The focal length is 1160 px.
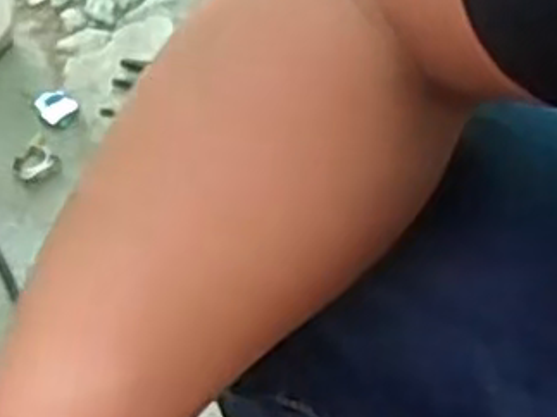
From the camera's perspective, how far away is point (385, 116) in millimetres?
338

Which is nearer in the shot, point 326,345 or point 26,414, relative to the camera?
point 26,414

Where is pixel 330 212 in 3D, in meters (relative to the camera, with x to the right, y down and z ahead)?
(0.015, 0.001, 0.348)

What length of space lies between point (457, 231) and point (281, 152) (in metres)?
0.110

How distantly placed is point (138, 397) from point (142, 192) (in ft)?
0.202

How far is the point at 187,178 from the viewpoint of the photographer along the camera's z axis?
0.339m

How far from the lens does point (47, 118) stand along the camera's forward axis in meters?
1.087

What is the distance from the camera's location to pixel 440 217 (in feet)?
1.381

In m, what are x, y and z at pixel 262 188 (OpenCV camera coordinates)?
(-0.005, -0.006, 0.339)

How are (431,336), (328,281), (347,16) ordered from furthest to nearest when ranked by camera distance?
(431,336)
(328,281)
(347,16)

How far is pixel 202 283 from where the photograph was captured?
0.345 m

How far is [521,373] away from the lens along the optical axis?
1.414 feet

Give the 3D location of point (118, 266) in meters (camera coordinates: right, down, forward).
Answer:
(-0.047, 0.017, 0.341)

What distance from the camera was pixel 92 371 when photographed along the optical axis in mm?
343

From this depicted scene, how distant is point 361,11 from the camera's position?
12.81 inches

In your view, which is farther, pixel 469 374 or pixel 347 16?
pixel 469 374

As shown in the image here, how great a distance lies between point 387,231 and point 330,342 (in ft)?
0.242

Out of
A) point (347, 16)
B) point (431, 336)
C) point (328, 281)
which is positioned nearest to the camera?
point (347, 16)

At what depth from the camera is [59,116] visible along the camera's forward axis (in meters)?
1.088

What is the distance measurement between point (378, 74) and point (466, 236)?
11.1 cm

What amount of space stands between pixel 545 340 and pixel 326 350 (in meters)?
0.079
